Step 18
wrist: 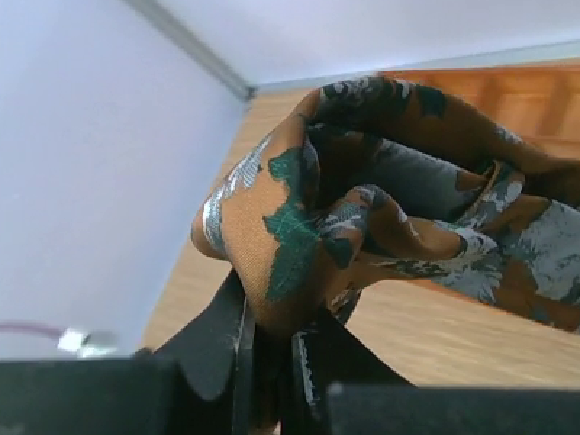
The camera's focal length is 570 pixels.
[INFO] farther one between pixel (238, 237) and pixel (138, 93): Pixel (138, 93)
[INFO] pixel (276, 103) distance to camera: 98.7 cm
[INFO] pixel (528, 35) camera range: 68.7 cm
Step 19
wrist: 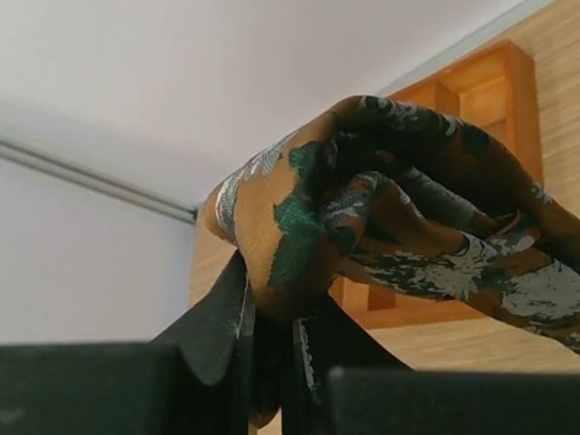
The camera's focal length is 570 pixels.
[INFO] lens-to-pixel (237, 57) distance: 72.6 cm
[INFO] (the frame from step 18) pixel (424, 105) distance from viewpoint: 12.1 cm
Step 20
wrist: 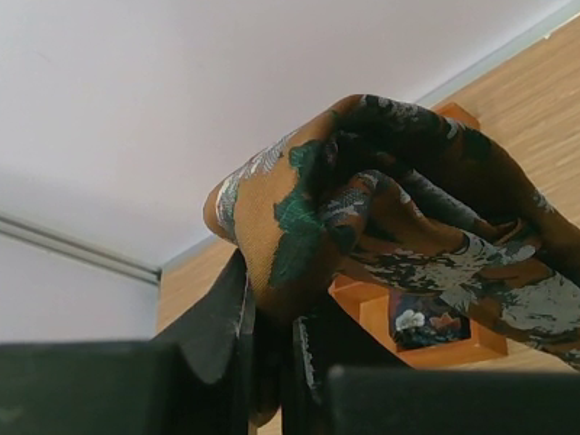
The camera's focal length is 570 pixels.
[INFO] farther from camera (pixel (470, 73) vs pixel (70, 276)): Pixel (70, 276)
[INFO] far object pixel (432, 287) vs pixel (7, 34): Pixel (7, 34)
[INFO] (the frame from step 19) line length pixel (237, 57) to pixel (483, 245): 64.9 cm
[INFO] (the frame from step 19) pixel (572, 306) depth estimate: 13.9 cm
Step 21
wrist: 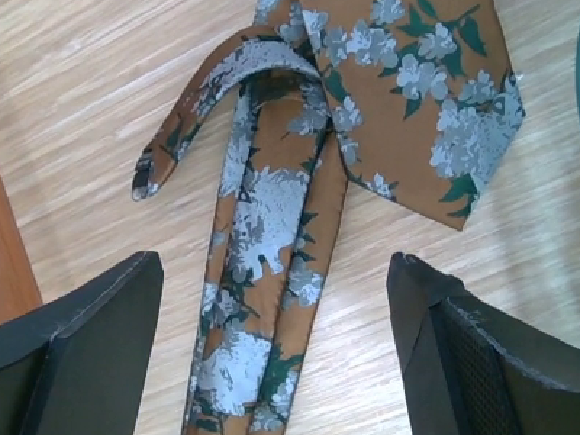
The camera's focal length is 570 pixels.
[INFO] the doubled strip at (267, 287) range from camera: 25.6 cm
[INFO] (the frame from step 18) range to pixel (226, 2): 87.4 cm
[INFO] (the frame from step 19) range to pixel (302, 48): 70.6 cm
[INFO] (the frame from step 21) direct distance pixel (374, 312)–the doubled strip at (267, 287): 5.2 cm
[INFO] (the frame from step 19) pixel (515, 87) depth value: 54.0 cm
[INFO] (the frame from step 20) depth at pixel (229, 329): 9.3 cm
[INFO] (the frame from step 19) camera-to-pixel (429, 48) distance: 69.1 cm
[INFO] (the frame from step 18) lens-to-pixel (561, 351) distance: 50.7 cm
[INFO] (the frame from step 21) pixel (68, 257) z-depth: 29.4 cm
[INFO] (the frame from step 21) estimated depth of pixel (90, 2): 27.4 cm
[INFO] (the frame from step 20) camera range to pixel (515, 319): 14.4 cm
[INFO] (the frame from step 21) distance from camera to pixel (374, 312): 26.5 cm
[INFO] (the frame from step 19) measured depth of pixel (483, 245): 12.3 cm
